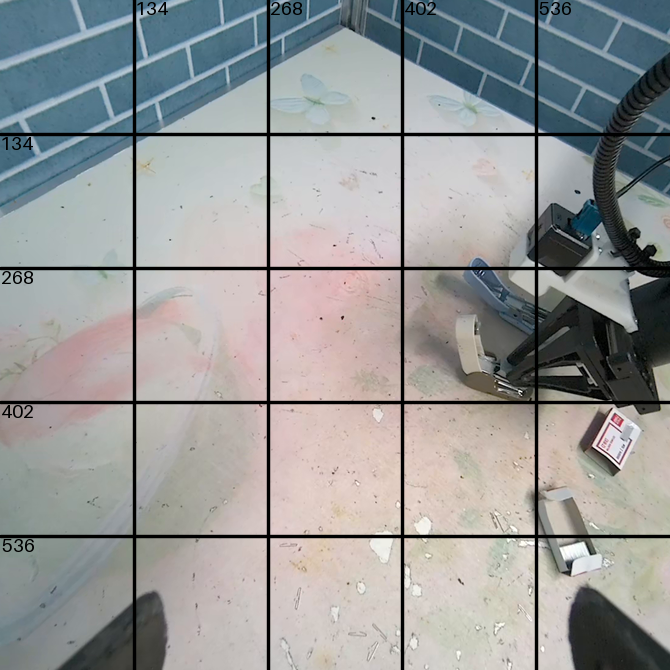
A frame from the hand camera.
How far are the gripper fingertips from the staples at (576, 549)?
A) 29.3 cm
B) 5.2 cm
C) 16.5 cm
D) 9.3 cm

A

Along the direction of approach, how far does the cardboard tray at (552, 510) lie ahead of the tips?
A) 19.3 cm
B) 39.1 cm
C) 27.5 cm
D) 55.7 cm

A

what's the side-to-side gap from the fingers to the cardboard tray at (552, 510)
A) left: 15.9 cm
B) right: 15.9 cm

B

